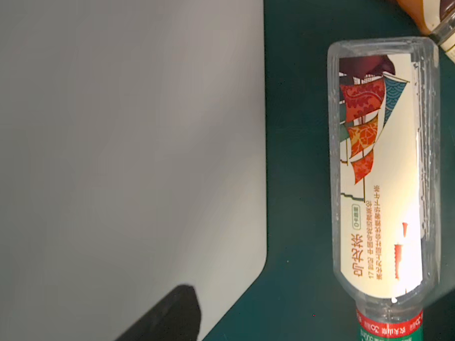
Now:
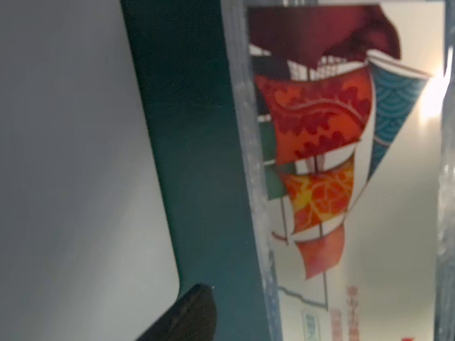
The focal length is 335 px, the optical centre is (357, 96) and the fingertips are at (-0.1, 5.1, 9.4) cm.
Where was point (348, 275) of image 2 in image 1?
[374, 180]
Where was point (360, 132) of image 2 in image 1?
[380, 105]
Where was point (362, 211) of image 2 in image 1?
[380, 143]
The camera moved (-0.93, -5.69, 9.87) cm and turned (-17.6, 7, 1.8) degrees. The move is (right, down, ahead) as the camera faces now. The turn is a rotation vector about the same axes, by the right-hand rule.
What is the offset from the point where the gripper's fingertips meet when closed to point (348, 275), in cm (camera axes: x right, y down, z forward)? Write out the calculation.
In image 1: (374, 180)
Lens distortion: small
With the camera's turn undone = (374, 180) rotated by (17.6, -7, -1.8) degrees = (334, 75)
Disparity in y = 75 - 275 = -200 px
Pixels from centre = 75 - 96 = -21 px
Depth = (focal length × move down - pixels from centre × move ahead) / disparity = (335 × (-5.69) - (-21) × 9.87) / (-200) = (-1906.15 - (-207.27)) / (-200) = -1698.88 / (-200) = 8.5 cm
Right of the camera ≈ -0.2 cm
Down from the camera ≈ 4.2 cm
From the fingertips = (right, down, depth) - fingertips = (-0.2, 4.2, 8.5) - (-0.1, 5.1, 9.4) = (-0.1, -0.9, -0.9) cm
Between the fingers? maybe
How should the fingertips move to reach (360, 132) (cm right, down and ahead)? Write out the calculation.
In image 1: (380, 105)
Lens distortion: small
With the camera's turn undone = (380, 105) rotated by (17.6, -7, -1.8) degrees = (337, -1)
Disparity in y = -1 - 132 = -133 px
Pixels from centre = -1 - 96 = -97 px
Depth = (focal length × move down - pixels from centre × move ahead) / disparity = (335 × (-5.69) - (-97) × 9.87) / (-133) = (-1906.15 - (-957.39)) / (-133) = -948.76 / (-133) = 7.1 cm
Right of the camera = (x - centre x) × depth / focal length = (360 - 357) × 7.1 / 335 = 0.1 cm
Down from the camera = (y - centre y) × depth / focal length = (132 - 96) × 7.1 / 335 = 0.8 cm
From the fingertips = (right, down, depth) - fingertips = (0.1, 0.8, 7.1) - (-0.1, 5.1, 9.4) = (0.2, -4.3, -2.3) cm
Between the fingers? no
